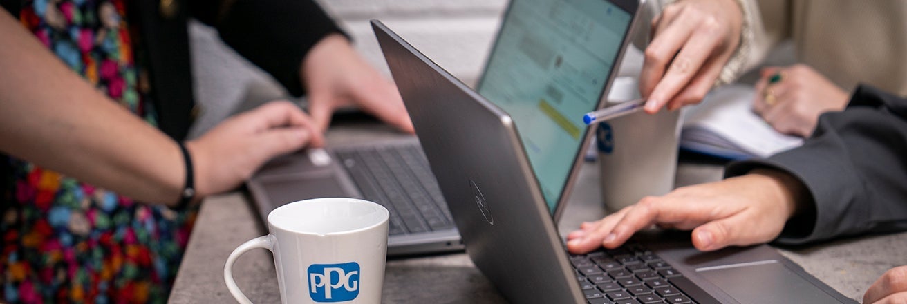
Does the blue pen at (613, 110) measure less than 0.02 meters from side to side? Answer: Yes
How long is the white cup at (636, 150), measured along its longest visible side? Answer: 0.110 meters
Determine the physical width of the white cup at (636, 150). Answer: 0.071 meters
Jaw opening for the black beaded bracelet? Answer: 0.008 meters
